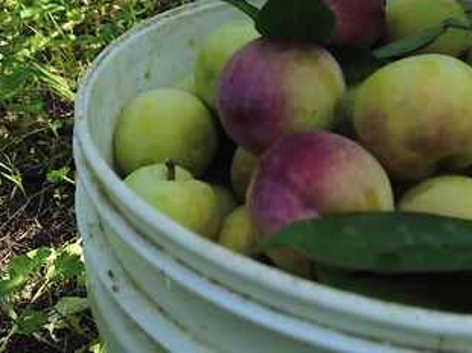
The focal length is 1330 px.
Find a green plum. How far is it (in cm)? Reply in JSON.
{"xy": [424, 116], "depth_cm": 48.8}
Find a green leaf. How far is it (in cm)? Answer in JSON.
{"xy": [414, 242], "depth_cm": 41.4}
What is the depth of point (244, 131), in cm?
51.2
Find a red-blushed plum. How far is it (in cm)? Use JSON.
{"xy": [277, 92], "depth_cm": 50.5}
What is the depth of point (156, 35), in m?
0.593
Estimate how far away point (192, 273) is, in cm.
41.9
